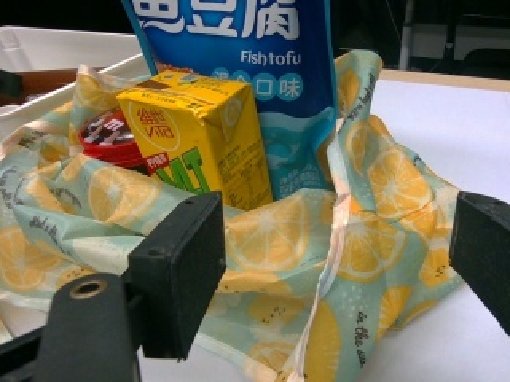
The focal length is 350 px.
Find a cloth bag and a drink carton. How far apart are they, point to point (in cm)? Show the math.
Cloth bag: at (368, 239), depth ≈ 16.0 cm
Drink carton: at (196, 136), depth ≈ 17.3 cm
Offset across the image ≈ 9.7 cm
Depth offset = 17.3 - 16.0 = 1.3 cm
Total distance = √(offset across the image² + depth offset²) = √(9.7² + 1.3²) = 9.8 cm
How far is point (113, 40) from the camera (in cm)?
39.8
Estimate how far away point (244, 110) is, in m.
0.19
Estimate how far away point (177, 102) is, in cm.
17.0
